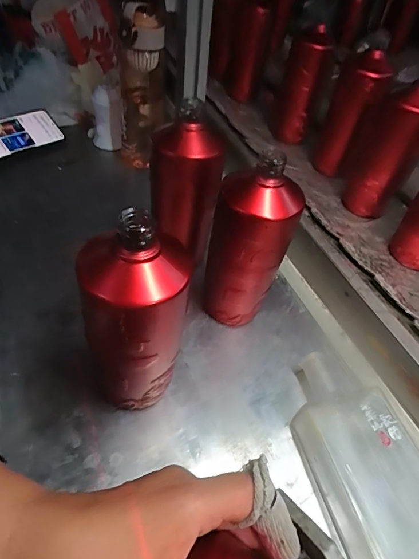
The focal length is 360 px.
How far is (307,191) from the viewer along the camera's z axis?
61.4 centimetres

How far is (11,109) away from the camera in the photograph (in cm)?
71.3

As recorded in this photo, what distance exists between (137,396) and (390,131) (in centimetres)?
49.8

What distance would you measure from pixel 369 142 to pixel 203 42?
0.32m

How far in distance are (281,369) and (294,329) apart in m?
0.07

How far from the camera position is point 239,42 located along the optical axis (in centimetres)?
85.7

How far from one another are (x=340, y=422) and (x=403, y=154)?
0.40m

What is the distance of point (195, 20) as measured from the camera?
58.4 centimetres

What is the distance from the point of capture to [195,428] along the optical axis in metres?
0.37

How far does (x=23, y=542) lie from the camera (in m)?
0.17

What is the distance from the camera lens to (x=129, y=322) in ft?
0.83

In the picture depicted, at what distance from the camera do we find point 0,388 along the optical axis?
0.36 metres

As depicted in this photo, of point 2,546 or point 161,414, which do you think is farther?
point 161,414

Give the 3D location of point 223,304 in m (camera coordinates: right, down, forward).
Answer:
(0.017, 0.031, 0.437)

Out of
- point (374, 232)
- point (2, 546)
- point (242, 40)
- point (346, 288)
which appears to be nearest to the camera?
point (2, 546)

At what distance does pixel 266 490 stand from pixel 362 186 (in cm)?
50.5

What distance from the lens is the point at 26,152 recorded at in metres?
0.61

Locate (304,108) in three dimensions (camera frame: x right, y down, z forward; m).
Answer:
(0.183, -0.328, 0.698)

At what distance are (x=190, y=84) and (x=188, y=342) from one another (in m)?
0.47

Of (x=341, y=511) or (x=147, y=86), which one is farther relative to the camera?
(x=147, y=86)

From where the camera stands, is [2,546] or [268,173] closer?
[2,546]

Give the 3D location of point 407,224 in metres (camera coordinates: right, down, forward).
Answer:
(0.276, -0.076, 0.506)

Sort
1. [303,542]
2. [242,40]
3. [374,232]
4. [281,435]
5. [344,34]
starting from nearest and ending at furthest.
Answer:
[303,542], [281,435], [374,232], [242,40], [344,34]
